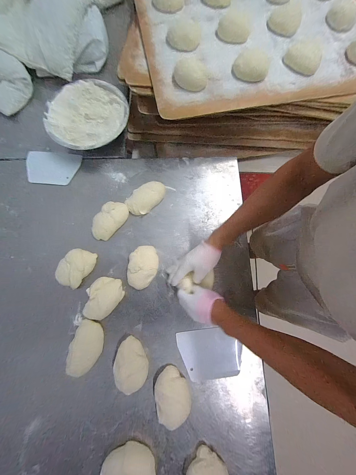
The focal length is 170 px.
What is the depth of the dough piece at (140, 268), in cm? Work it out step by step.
Endpoints: (142, 245), (142, 289)
Real size ≈ 13.2 cm
Apparent size = 289 - 245 = 44 px
Distance = focal length * real size / apparent size = 170 * 13.2 / 44 = 51.0 cm
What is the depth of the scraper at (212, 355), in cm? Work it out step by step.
Endpoints: (177, 346), (242, 346)
Real size ≈ 18.2 cm
Apparent size = 242 - 177 = 65 px
Distance = focal length * real size / apparent size = 170 * 18.2 / 65 = 47.6 cm
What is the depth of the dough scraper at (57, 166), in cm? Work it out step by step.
Endpoints: (25, 163), (79, 167)
Real size ≈ 19.3 cm
Apparent size = sqrt((79 - 25)^2 + (167 - 163)^2) = 54 px
Distance = focal length * real size / apparent size = 170 * 19.3 / 54 = 60.8 cm
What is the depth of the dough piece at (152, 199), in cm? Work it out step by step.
Endpoints: (130, 213), (163, 183)
Real size ≈ 14.5 cm
Apparent size = sqrt((163 - 130)^2 + (213 - 183)^2) = 45 px
Distance = focal length * real size / apparent size = 170 * 14.5 / 45 = 54.8 cm
